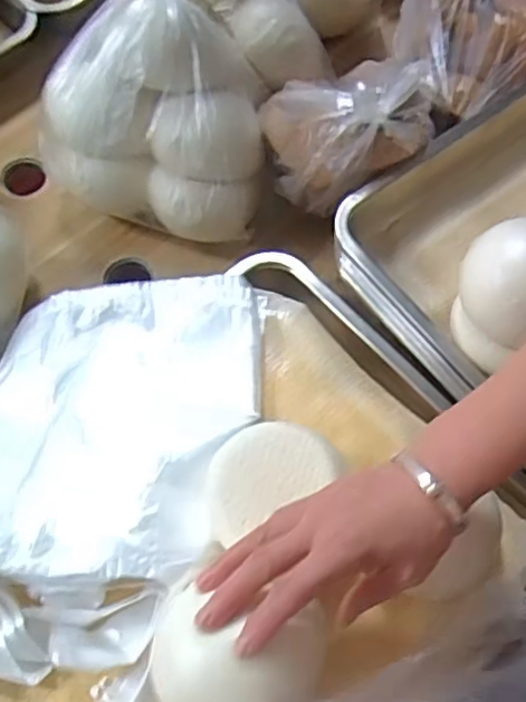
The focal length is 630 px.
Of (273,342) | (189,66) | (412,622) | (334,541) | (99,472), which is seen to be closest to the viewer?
(334,541)

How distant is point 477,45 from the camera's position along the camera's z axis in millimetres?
676

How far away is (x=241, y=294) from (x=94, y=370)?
13.8 cm

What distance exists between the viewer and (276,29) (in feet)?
2.285

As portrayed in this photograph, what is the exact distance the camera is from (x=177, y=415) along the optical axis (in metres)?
0.525

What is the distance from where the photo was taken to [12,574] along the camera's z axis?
1.413ft

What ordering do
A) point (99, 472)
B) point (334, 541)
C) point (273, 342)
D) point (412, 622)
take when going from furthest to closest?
1. point (273, 342)
2. point (99, 472)
3. point (412, 622)
4. point (334, 541)

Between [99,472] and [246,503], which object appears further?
[99,472]

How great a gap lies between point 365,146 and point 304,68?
0.508 feet

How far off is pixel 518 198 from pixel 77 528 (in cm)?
50.0

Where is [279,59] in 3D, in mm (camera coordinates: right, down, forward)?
(22, -271, 697)

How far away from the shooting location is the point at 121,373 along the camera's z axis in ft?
1.820

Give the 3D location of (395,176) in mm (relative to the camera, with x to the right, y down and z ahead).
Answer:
(124, -152, 617)

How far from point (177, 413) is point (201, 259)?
8.85 inches

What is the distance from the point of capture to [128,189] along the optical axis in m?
0.682

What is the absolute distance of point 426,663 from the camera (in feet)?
1.138

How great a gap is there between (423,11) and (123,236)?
376 millimetres

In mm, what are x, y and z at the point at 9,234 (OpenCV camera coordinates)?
(-224, -95, 642)

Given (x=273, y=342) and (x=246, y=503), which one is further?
(x=273, y=342)

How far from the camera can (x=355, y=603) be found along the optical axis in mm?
355

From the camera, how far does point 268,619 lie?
0.323 meters

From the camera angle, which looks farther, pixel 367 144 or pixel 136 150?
pixel 136 150

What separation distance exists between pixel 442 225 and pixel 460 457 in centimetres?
34.0
